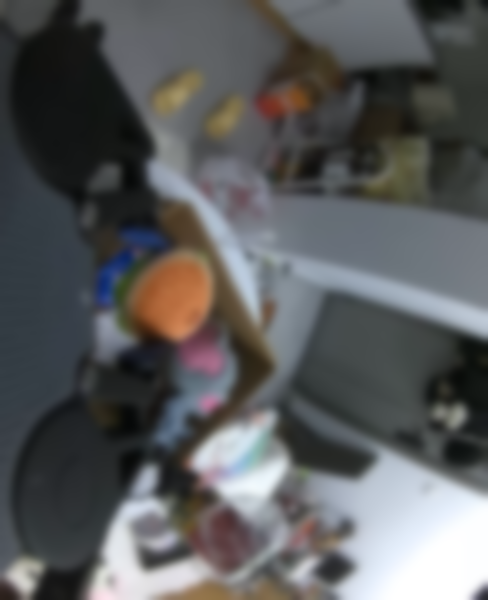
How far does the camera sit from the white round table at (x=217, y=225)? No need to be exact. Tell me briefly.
0.31 metres, roughly.
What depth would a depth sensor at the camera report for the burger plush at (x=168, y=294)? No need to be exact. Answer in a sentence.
Its depth is about 0.13 metres.
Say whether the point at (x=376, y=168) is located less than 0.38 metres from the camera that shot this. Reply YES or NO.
NO
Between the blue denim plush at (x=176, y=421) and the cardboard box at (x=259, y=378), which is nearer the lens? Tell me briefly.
The blue denim plush, I think.
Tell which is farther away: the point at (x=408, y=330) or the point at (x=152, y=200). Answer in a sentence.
It would be the point at (x=408, y=330).
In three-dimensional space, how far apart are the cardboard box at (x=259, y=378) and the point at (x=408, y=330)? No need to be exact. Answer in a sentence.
They're about 1.53 metres apart.
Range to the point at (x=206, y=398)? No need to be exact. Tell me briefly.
Maybe 0.25 metres.
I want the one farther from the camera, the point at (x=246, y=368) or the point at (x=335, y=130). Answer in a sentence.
The point at (x=335, y=130) lies farther out.
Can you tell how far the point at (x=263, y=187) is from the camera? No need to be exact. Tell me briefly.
Looks like 0.90 metres.
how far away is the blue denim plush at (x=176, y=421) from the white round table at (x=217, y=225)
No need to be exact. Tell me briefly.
Roughly 0.21 metres.
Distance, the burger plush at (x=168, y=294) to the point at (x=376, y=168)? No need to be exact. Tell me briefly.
Best guess: 0.90 metres.
